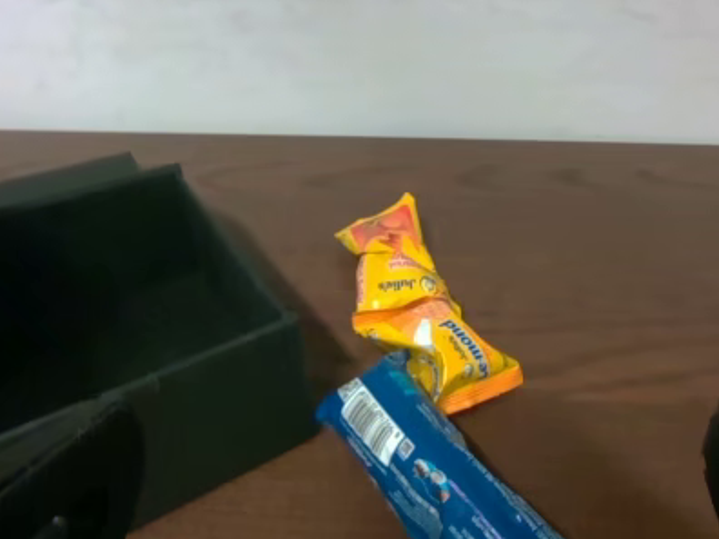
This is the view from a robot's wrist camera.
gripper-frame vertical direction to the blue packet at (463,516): down
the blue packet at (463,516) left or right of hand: right
